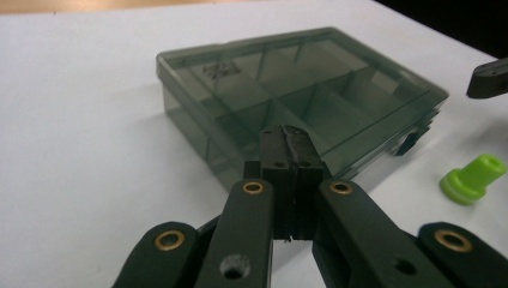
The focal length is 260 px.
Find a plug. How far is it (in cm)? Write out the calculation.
Pixel: (473, 179)
Edges: (451, 198), (493, 156)
Apparent span = √((493 - 451)² + (198 - 156)²) = 59 px
True span ≈ 4.1 cm
Depth = focal length · true span / apparent span = 260 · 4.1 / 59 = 18.1 cm
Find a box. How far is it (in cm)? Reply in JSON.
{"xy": [300, 97], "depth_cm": 19.4}
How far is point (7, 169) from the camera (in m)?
0.15
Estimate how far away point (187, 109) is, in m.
0.16
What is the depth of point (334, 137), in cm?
15.5
